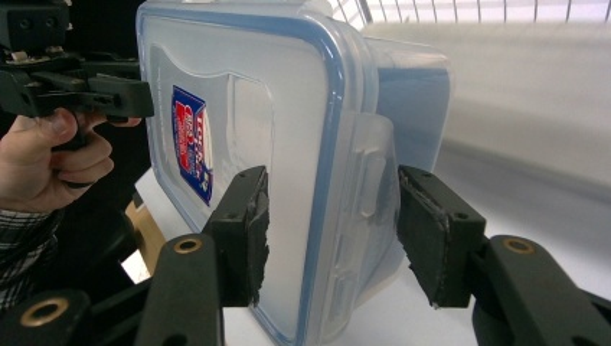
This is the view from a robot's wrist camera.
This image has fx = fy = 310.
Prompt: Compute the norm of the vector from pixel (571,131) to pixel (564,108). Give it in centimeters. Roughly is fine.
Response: That's roughly 2 cm.

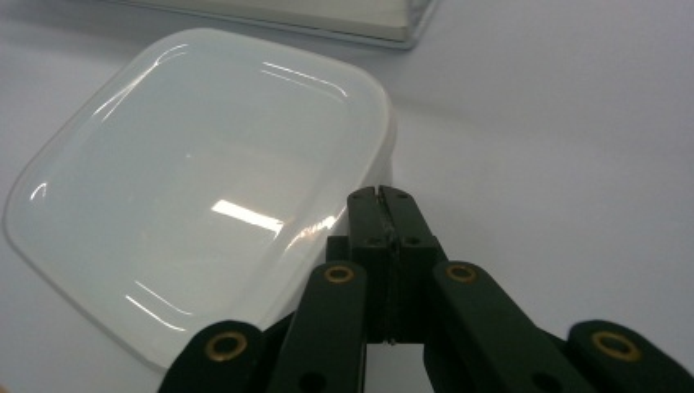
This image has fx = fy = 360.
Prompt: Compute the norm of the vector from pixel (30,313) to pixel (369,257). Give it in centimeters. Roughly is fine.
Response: That's roughly 20 cm.

